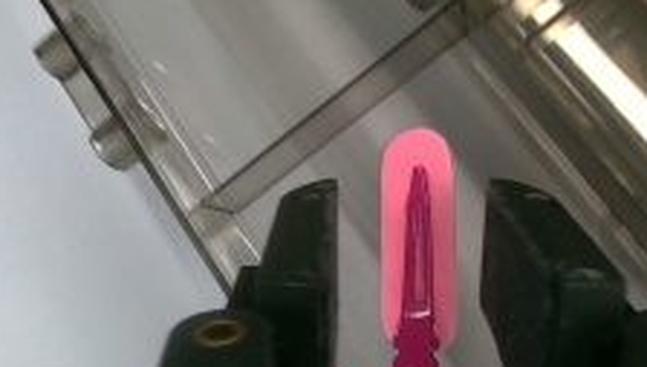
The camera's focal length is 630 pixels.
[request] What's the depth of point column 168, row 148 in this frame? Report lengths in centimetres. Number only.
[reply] 18.1
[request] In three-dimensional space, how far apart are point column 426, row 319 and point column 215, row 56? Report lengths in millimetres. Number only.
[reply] 115
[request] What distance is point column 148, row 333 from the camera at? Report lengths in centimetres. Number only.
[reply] 17.1
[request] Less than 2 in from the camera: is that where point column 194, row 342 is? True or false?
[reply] false
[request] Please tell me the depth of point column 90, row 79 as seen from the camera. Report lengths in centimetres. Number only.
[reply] 13.5
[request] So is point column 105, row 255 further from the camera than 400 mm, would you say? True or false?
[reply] false
